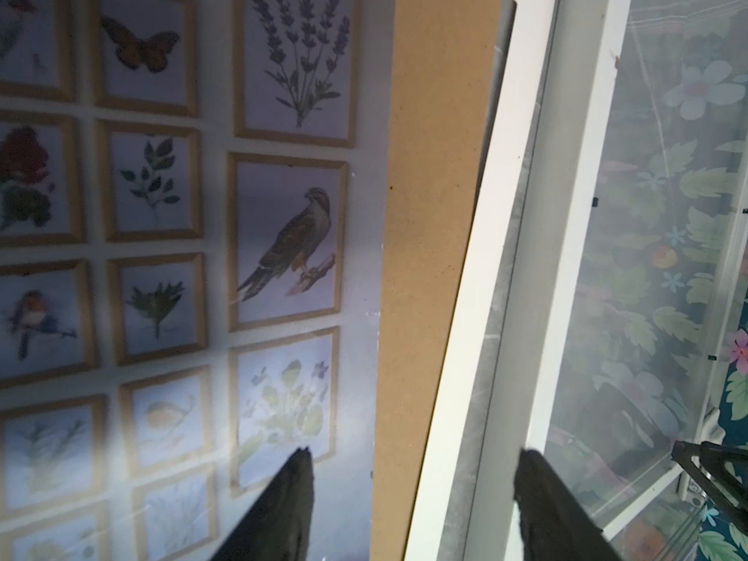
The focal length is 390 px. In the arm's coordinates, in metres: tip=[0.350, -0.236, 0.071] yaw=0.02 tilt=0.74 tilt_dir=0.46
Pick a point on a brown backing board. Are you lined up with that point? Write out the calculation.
Brown backing board: pixel (427, 140)
Going straight down, the gripper lands at: (317, 385)
Offset right in the image ~ 0.046 m
Offset up in the image ~ 0.080 m
Image right, in the arm's axes = (cos(yaw), sin(yaw)) = (cos(0.02), sin(0.02)) = (1.000, 0.020)
Image up, in the arm's axes = (-sin(yaw), cos(yaw)) = (-0.020, 1.000)
Move = offset right * image right + offset up * image up = 0.046 * (1.000, 0.020) + 0.080 * (-0.020, 1.000) = (0.044, 0.081) m
Goal = tip + move = (0.350, -0.236) + (0.044, 0.081) = (0.394, -0.155) m
Distance to move = sqrt(0.044**2 + 0.081**2) = 0.092 m
Lined up (within 0.02 m)? 0.092 >= 0.02, so no
